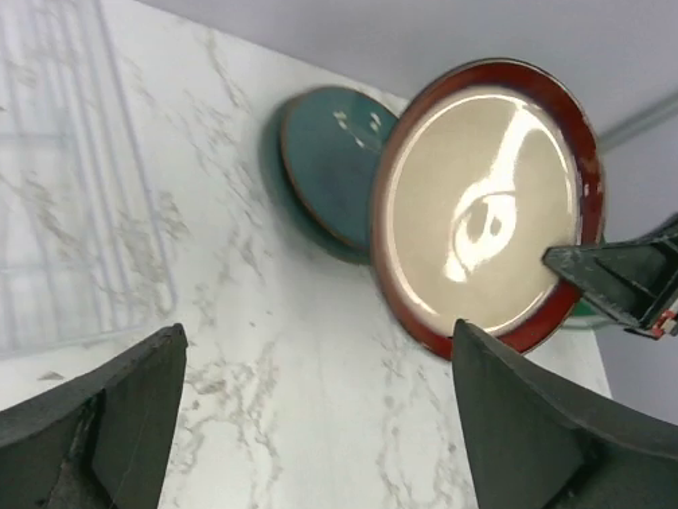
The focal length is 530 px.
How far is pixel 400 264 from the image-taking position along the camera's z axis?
13.45 inches

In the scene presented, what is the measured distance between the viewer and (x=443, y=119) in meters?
0.344

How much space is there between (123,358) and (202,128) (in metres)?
0.461

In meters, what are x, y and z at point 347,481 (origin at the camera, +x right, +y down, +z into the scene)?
(0.008, 0.212, 0.486)

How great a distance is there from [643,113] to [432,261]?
693mm

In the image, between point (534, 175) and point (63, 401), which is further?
point (534, 175)

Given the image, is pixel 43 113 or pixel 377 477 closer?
pixel 43 113

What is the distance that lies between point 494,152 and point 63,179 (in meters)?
0.346

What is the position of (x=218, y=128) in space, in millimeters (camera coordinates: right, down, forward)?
(-126, -131, 552)

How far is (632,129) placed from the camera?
871 mm

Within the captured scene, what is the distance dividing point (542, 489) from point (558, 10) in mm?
676

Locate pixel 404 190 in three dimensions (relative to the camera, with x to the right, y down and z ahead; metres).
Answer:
(0.041, -0.040, 0.336)

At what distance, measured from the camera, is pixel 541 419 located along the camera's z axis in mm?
87

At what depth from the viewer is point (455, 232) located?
0.362 meters

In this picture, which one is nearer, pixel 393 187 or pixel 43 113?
pixel 393 187

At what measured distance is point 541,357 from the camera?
2.367 feet

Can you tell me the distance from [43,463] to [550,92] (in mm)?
368

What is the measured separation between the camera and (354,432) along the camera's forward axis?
0.509 metres

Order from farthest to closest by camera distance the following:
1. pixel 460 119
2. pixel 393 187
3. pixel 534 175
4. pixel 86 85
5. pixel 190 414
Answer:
pixel 86 85
pixel 190 414
pixel 534 175
pixel 460 119
pixel 393 187

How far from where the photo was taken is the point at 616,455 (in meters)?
0.065

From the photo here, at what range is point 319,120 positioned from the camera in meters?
0.616

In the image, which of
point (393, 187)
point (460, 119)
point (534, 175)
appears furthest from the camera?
point (534, 175)

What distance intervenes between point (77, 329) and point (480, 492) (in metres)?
0.366
